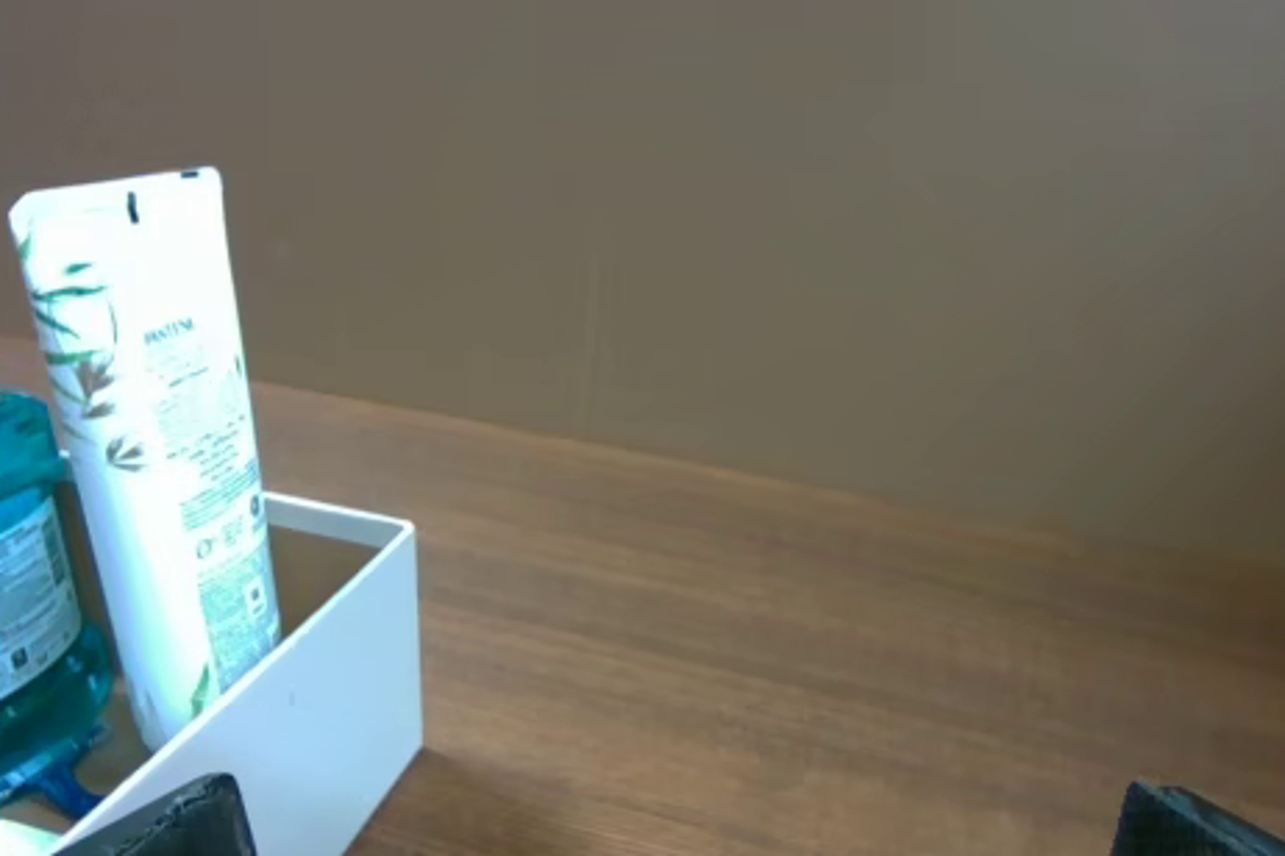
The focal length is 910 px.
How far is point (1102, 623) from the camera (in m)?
0.508
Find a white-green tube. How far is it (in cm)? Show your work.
Pixel: (118, 240)
Opposite edges: (73, 472), (254, 447)
Apparent span = √((254 − 73)² + (472 − 447)²) = 183 px
True span ≈ 5.2 cm
Distance = focal length × true span ÷ apparent span = 910 × 5.2 ÷ 183 = 25.9 cm
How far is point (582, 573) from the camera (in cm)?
49.3
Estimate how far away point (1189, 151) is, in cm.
50.1
